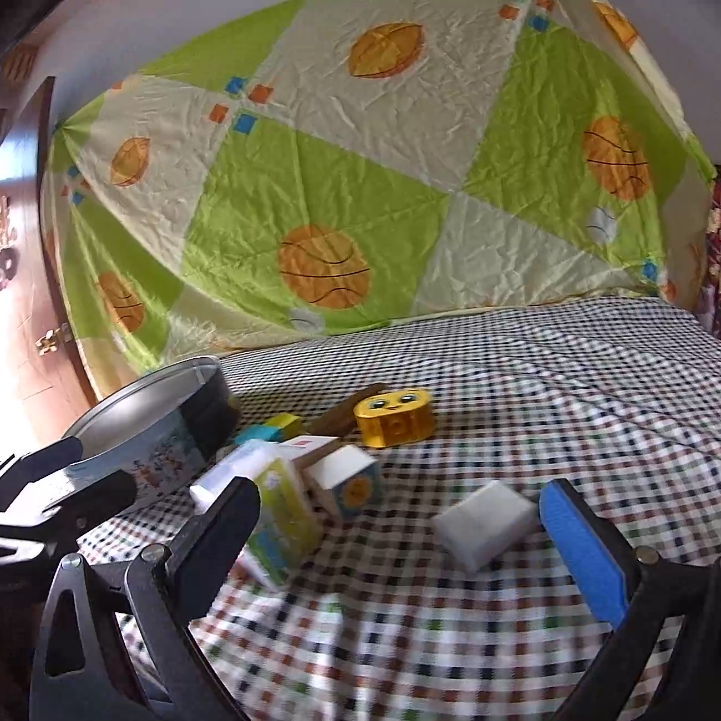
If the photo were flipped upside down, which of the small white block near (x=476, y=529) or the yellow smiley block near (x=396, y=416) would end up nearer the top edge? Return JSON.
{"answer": "the small white block"}
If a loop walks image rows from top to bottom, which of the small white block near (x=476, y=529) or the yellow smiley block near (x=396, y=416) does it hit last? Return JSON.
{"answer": "the small white block"}
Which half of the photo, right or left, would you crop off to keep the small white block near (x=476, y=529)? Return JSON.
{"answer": "left"}
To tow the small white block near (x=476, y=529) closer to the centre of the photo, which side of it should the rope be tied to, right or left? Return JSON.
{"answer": "left"}
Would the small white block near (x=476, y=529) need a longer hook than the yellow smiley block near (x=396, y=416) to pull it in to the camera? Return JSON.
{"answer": "no"}
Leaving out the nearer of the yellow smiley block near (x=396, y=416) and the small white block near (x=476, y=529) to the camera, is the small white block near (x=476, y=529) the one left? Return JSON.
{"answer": "no"}
